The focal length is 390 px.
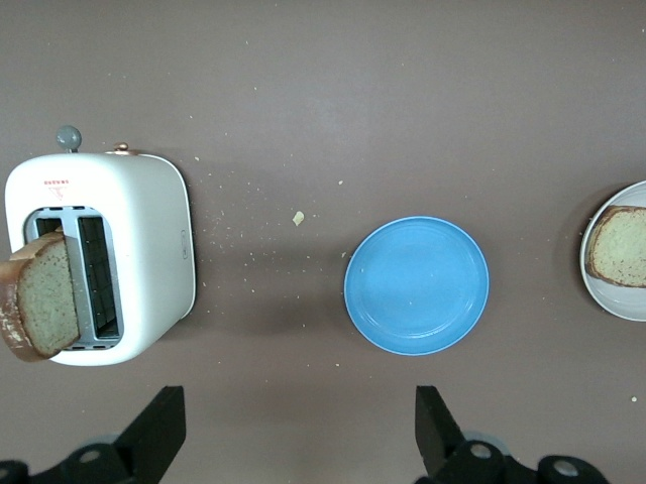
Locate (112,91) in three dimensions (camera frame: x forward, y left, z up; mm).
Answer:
(512, 282, 205)

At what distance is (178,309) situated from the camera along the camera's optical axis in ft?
1.63

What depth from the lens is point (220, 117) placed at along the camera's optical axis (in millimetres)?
518

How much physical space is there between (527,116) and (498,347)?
329mm

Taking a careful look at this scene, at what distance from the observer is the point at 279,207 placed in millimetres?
540

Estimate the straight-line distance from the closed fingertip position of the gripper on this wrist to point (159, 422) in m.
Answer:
0.06

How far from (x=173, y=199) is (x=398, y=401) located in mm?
435

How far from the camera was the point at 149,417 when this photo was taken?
0.12 m

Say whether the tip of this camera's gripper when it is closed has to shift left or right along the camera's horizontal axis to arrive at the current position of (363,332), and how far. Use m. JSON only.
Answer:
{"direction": "right", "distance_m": 0.063}

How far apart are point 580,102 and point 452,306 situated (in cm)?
32.0

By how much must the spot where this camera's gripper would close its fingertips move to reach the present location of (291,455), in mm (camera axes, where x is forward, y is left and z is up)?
(448, 45, -267)

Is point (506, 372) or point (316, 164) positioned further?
point (506, 372)

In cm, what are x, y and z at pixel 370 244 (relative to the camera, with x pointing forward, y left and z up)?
(53.8, -6.1, 0.3)

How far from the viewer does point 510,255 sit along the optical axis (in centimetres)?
55.2

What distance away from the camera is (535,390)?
23.24 inches

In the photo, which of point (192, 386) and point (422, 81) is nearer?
point (422, 81)

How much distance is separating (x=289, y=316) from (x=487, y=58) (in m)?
0.44

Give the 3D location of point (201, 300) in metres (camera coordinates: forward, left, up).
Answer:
(0.565, 0.181, -0.079)

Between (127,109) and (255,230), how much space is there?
232 millimetres

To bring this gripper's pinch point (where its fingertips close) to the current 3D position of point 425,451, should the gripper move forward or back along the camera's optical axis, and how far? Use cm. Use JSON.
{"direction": "back", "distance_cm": 3.0}

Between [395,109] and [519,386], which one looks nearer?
[395,109]

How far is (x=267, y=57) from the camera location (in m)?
0.50

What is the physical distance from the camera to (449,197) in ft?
1.76

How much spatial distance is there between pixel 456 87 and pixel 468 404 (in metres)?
0.46

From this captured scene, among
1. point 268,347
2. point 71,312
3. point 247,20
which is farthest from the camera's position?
point 268,347

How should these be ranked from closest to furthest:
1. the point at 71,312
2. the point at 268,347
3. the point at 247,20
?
1. the point at 71,312
2. the point at 247,20
3. the point at 268,347

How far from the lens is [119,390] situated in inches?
23.35
